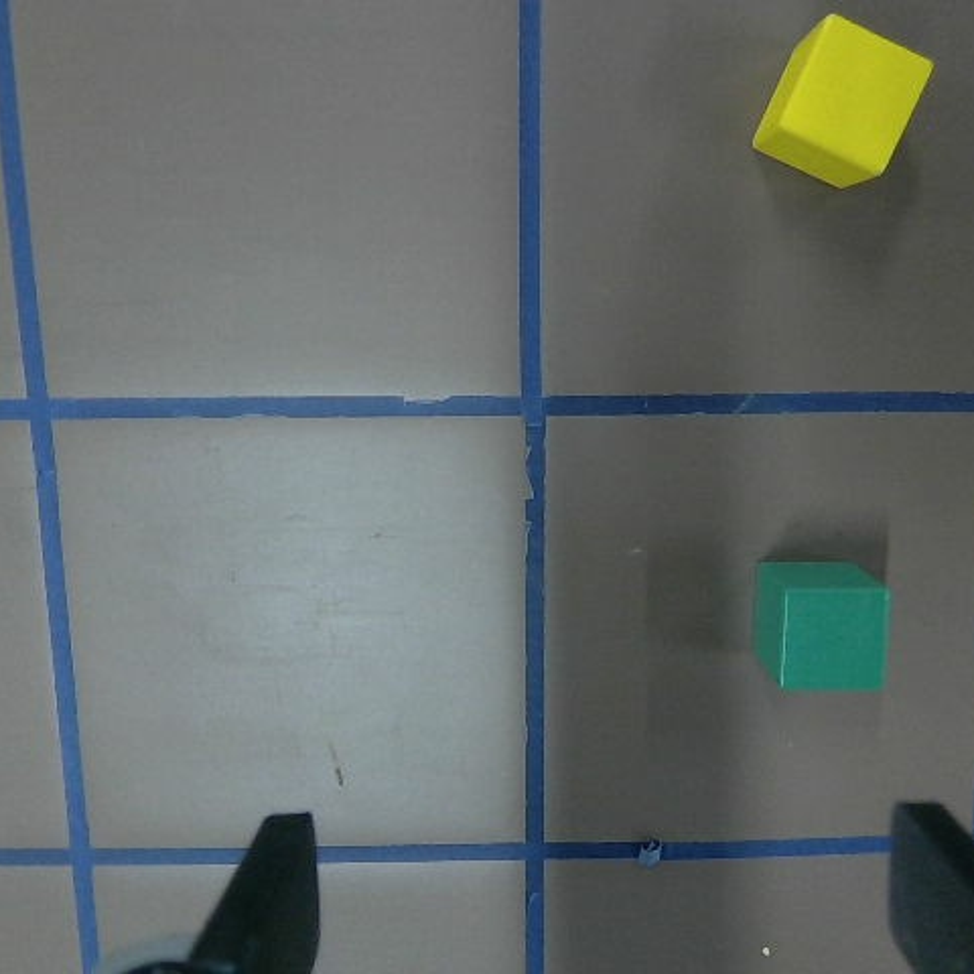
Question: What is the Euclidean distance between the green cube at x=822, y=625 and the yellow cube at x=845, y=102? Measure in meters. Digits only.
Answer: 0.225

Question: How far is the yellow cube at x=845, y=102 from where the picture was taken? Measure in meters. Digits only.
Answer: 0.387

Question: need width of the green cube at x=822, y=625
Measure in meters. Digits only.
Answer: 0.065

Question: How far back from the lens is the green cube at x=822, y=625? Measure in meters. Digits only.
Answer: 0.429

